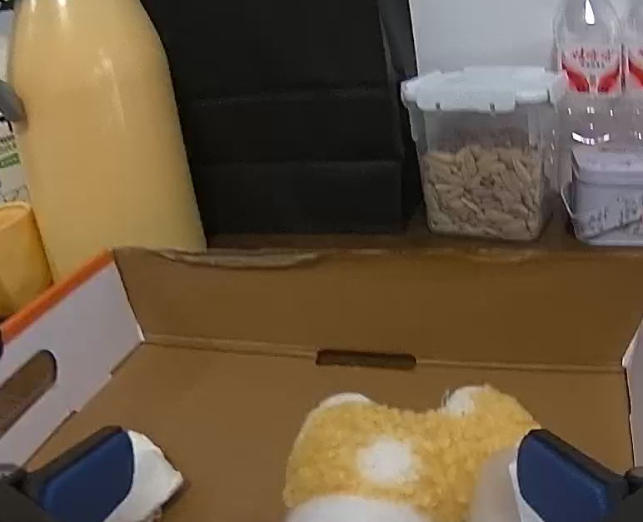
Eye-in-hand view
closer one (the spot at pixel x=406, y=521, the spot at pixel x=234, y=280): the spot at pixel x=406, y=521
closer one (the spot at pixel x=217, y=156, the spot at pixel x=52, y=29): the spot at pixel x=52, y=29
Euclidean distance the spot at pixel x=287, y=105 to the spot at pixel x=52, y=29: 21 centimeters
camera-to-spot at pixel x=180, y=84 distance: 55 centimeters
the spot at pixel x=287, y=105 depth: 52 centimeters
